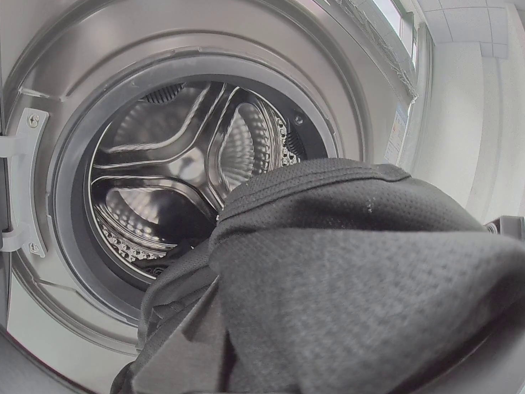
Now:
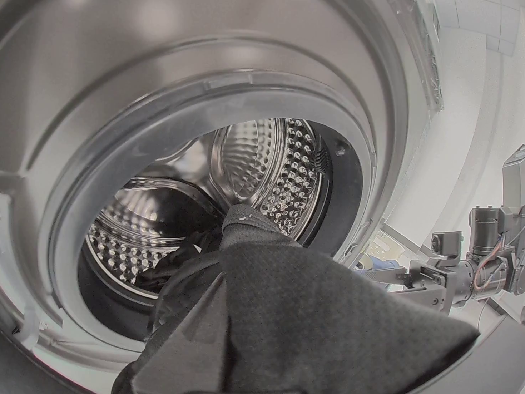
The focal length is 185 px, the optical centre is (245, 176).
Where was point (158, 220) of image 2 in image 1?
[161, 224]
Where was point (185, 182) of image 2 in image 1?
[186, 183]
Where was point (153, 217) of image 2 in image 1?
[156, 220]
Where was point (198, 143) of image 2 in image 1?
[197, 149]
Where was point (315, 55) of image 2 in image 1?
[250, 39]
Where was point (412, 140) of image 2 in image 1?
[382, 119]
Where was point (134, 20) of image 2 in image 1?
[139, 23]
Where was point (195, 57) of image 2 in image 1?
[169, 40]
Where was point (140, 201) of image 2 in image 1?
[144, 203]
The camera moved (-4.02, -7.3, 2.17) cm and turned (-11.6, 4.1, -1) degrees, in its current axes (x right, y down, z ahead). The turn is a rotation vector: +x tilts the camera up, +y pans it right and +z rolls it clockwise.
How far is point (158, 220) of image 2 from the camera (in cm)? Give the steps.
In image 1: (161, 224)
Lens distortion: too large to triangulate
Depth ≈ 42.1 cm
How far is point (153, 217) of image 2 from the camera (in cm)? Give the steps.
In image 1: (156, 220)
Lens distortion: too large to triangulate
Depth ≈ 41.2 cm
